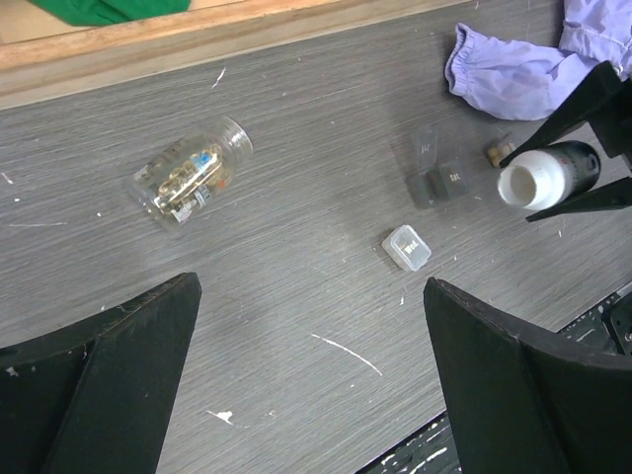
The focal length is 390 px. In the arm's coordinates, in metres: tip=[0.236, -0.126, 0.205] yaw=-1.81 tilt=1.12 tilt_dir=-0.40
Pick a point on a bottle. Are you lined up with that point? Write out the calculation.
Bottle: pixel (543, 177)
Spot straight below the gripper: (240, 303)
Offset right in the image: about 0.208 m
Offset up in the image: about 0.095 m
Image right, in the arm's axes = (cos(yaw), sin(yaw)) = (cos(-1.81), sin(-1.81)) = (-0.237, -0.972)
Image up, in the arm's axes = (-sin(yaw), cos(yaw)) = (0.972, -0.237)
Move = offset right * image right + offset up * image up = 0.208 * (-0.237, -0.972) + 0.095 * (0.972, -0.237) = (0.043, -0.225) m
Target = tip + move = (0.236, -0.126) + (0.043, -0.225) = (0.279, -0.351) m
Distance to move = sqrt(0.043^2 + (-0.225)^2) = 0.229 m
Lined up (within 0.02 m)? 0.229 >= 0.02, so no
